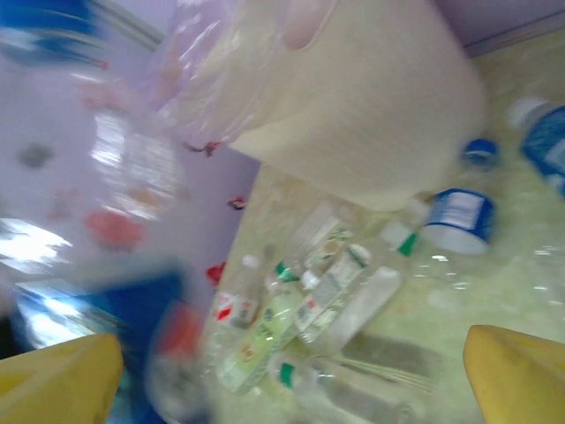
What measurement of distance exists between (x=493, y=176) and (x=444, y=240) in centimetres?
9.6

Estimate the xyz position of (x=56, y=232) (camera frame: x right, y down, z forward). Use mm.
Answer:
(-420, 37, 627)

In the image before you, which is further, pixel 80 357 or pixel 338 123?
pixel 338 123

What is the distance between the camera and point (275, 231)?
63.6 centimetres

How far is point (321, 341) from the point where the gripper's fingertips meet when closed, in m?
0.368

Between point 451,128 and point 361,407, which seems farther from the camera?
point 361,407

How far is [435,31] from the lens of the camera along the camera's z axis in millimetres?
310

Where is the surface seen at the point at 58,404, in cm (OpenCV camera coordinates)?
(-4.8, 4.0, 7.1)

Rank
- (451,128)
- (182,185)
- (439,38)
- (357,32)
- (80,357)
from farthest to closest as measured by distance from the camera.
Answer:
(182,185) > (451,128) > (439,38) > (357,32) > (80,357)

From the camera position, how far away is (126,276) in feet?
2.289

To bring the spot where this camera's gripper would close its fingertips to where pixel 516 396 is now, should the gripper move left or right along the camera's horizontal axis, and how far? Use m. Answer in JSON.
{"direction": "right", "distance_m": 0.048}

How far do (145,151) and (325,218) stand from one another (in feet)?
1.435

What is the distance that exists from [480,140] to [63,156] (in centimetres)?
67.0

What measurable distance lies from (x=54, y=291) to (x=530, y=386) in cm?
74.3

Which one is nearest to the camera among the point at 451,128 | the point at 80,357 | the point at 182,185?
the point at 80,357

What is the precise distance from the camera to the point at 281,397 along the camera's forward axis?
0.478 meters

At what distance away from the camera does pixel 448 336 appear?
336 millimetres

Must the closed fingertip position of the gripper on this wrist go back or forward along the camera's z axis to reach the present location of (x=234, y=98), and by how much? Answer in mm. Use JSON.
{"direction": "forward", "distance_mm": 153}

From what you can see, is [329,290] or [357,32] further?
[329,290]

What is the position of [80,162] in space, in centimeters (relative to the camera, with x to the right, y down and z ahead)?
(-38.5, -9.5, 64.3)

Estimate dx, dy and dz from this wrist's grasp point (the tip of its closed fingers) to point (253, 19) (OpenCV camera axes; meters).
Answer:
(-0.021, -0.157, 0.121)

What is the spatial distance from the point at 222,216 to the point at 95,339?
2.395 feet

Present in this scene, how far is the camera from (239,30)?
0.215m

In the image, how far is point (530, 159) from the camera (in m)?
0.287

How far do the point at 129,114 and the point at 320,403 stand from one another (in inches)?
24.39

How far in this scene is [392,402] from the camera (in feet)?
1.164

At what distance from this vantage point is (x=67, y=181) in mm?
632
